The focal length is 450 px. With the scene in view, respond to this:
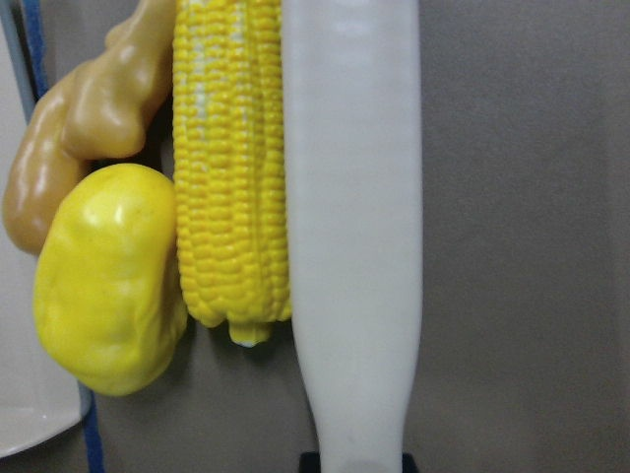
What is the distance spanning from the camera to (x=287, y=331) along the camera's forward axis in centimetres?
20.4

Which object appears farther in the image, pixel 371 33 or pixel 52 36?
pixel 52 36

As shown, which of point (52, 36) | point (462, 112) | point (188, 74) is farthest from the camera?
point (52, 36)

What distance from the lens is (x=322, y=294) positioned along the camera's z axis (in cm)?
12.3

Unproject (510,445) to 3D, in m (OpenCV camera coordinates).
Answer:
(0.079, 0.086, 0.185)

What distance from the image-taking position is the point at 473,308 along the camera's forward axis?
18.4 centimetres

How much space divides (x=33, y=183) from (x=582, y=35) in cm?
22.0

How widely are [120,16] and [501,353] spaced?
222mm

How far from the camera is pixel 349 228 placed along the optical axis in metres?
0.121

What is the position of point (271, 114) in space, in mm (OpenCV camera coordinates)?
(-15, -41, 155)

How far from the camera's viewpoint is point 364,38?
0.382 ft

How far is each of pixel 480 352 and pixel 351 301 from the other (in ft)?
0.296

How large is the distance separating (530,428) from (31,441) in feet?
0.795

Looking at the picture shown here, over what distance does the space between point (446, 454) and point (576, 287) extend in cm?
8.7

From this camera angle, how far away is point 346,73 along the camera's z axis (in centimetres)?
11.8

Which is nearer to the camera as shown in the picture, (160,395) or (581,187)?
(581,187)

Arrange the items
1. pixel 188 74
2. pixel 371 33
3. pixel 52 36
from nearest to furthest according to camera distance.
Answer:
pixel 371 33
pixel 188 74
pixel 52 36

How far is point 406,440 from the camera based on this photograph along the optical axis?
0.640ft

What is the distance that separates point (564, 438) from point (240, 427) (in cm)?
13.8

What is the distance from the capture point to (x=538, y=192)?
0.174 metres

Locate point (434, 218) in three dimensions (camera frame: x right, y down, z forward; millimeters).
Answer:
(48, -7, 184)

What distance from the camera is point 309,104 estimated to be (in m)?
0.121

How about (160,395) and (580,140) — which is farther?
(160,395)
